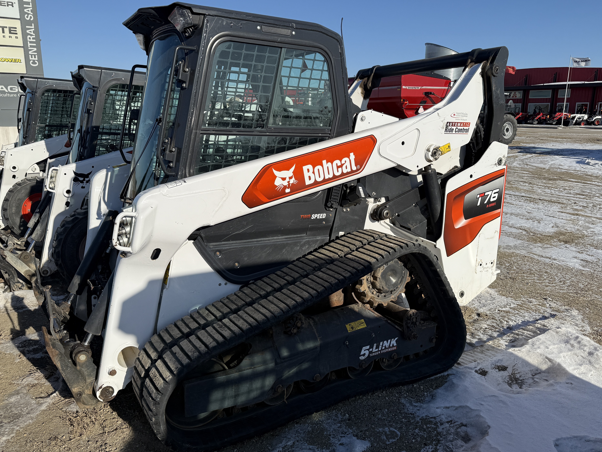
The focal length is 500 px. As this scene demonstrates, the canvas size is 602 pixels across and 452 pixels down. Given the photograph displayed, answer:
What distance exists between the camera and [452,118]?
378 cm

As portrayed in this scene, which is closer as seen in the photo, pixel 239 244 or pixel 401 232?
pixel 239 244

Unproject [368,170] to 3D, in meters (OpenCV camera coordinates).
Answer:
(0.47, -0.38, 3.45)

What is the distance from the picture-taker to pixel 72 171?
582cm

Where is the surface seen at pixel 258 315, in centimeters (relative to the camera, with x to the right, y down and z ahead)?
(-25, 53, 292)

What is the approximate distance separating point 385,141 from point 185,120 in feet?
4.48

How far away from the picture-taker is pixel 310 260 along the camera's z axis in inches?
135

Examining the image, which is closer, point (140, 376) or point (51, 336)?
point (140, 376)

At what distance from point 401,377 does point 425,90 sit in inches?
121

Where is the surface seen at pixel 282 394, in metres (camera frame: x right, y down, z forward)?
(-0.12, 1.12, 3.28)

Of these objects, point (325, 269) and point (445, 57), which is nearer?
point (325, 269)

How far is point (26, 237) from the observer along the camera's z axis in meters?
6.45

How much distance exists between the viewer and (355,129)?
3585 mm

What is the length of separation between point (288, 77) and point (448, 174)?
1.62 m

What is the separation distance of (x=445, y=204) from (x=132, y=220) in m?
2.45

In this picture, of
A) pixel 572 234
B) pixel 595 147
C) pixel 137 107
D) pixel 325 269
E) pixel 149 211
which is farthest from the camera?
pixel 595 147

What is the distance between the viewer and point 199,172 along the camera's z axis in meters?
3.11

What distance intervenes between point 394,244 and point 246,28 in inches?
67.0

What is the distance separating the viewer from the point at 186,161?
3.05 meters

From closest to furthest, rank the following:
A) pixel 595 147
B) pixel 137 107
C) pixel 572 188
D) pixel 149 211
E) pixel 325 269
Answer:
pixel 149 211 → pixel 325 269 → pixel 137 107 → pixel 572 188 → pixel 595 147

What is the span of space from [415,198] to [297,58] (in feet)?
4.82

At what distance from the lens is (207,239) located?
125 inches

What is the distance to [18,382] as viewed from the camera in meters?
3.82
